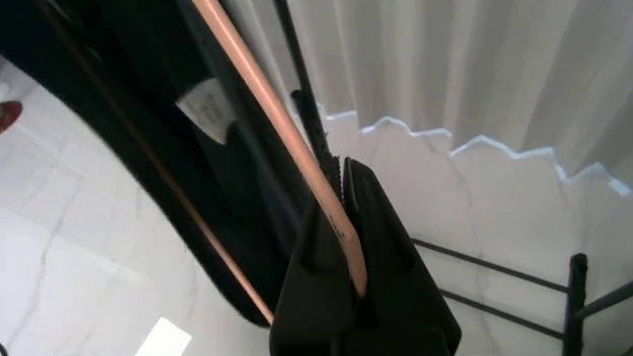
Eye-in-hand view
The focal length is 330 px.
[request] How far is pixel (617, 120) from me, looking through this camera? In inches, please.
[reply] 38.9in
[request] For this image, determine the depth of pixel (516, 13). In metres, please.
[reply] 0.900m
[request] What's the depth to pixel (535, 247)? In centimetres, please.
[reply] 109.1cm
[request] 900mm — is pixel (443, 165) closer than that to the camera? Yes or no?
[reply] no
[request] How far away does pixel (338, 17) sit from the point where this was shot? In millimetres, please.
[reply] 1133mm
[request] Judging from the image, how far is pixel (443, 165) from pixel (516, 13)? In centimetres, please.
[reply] 59.5cm
